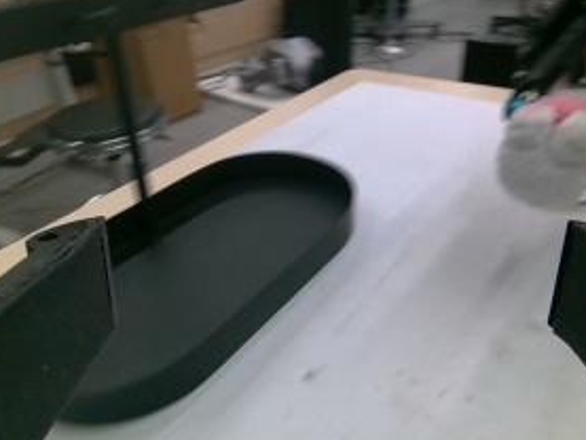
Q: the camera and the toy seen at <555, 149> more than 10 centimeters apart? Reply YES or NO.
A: YES
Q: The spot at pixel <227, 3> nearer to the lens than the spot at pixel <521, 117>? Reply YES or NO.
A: NO
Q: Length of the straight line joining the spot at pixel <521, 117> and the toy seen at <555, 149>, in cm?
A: 2.3 centimeters
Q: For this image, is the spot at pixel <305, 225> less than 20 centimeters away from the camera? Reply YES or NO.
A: NO
